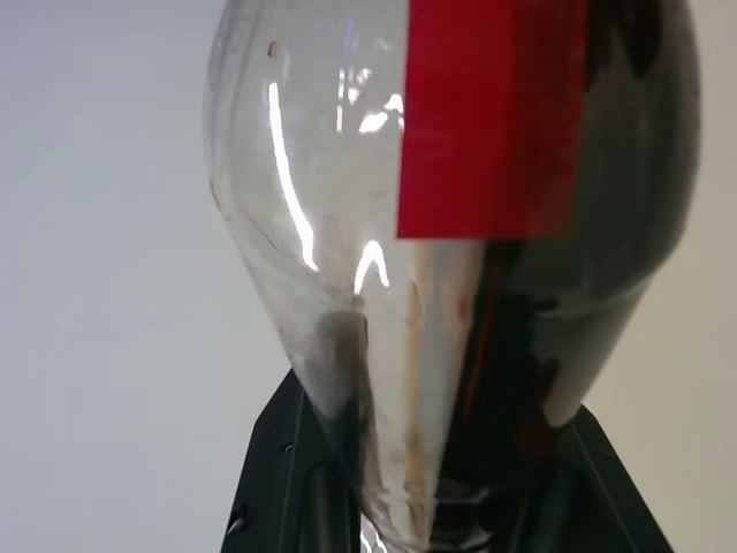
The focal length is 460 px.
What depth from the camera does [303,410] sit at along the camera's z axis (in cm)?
6.7

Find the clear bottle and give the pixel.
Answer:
(346,230)

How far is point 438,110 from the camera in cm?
13.2

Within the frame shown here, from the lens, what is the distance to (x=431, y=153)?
0.426 ft

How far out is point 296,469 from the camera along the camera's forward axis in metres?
0.062

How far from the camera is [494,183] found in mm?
133

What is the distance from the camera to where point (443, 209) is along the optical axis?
0.129m

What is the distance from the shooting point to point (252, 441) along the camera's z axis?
66 mm

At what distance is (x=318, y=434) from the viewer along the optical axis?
6.5cm
